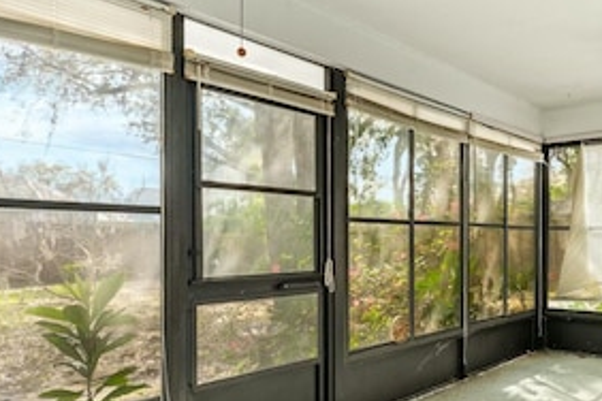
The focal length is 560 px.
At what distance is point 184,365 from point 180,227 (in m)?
0.68

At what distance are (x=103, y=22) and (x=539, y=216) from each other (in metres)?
4.48

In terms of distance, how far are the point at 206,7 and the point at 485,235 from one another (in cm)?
304

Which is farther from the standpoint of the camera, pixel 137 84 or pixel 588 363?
pixel 588 363

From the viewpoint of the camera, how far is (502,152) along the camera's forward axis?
199 inches

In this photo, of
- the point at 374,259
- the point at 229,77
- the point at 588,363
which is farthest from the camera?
the point at 588,363

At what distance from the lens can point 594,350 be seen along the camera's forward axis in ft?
16.7

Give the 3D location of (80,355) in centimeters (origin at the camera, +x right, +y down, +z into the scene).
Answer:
(-88, 67, 266)

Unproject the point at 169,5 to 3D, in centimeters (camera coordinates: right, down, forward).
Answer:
(-55, -90, 299)

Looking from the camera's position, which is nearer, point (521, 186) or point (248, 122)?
point (248, 122)

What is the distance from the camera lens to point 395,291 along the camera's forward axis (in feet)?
13.2

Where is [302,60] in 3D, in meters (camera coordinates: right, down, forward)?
(0.06, -0.83, 3.56)

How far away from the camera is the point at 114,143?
2.81m

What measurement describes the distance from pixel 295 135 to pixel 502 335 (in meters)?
3.02

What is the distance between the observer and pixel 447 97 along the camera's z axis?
4552 millimetres

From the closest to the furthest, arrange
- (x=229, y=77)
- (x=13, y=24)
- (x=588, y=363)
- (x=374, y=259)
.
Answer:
(x=13, y=24), (x=229, y=77), (x=374, y=259), (x=588, y=363)

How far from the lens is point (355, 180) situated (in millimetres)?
3808

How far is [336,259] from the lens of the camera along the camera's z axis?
11.8 feet

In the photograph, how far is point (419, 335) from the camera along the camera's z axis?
13.7ft

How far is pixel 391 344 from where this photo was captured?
3940 millimetres

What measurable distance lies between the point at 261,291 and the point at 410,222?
4.61 feet

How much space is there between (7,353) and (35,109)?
3.17 ft
